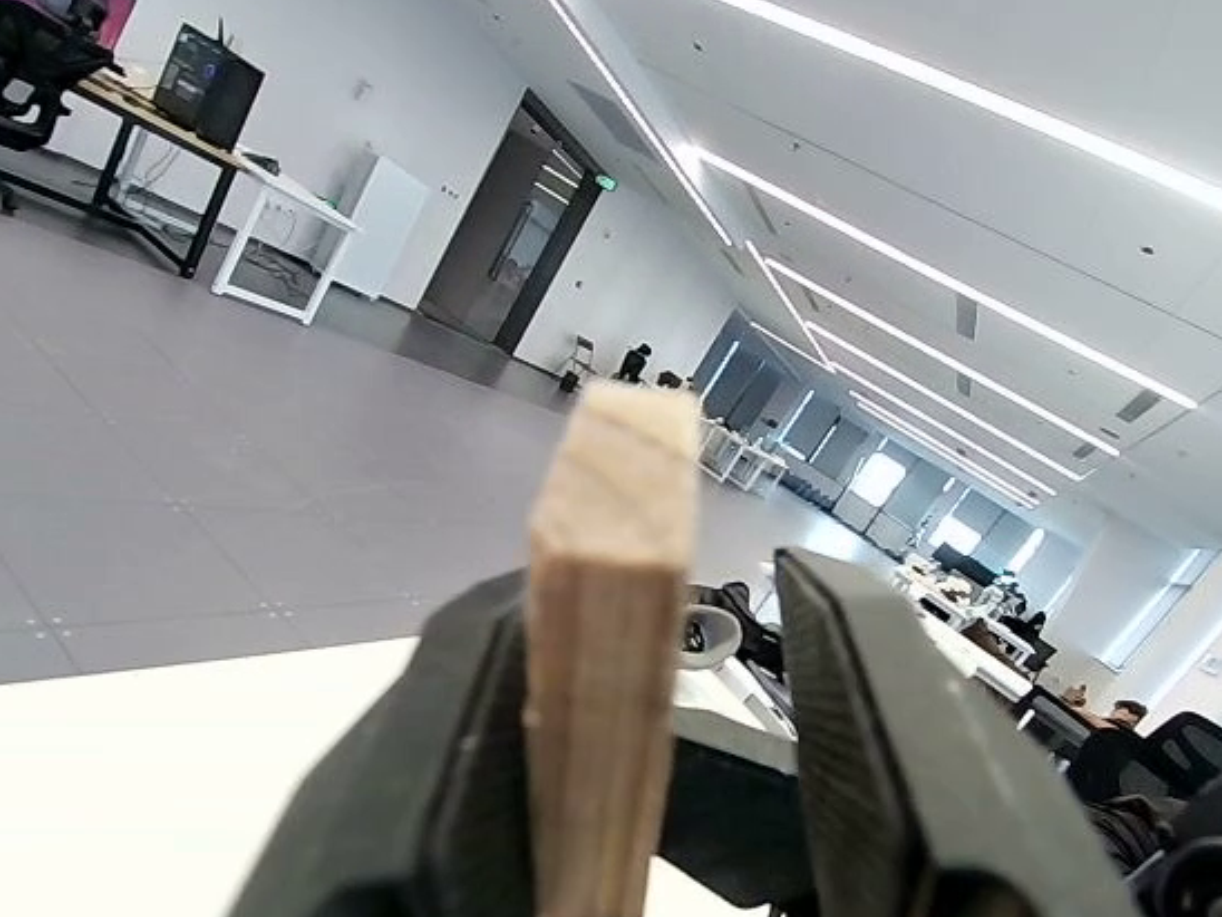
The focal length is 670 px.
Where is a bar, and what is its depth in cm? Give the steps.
Pixel: (607, 650)
Edges: (527, 652), (675, 667)
Span in the image = √((675 - 527)² + (667 - 652)²) = 149 px
Actual span ≈ 1.6 cm
Distance from the camera = focal length × actual span / span in the image = 670 × 1.6 / 149 = 7.2 cm
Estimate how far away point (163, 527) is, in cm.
171.0
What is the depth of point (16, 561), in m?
1.354
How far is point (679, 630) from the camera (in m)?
0.073
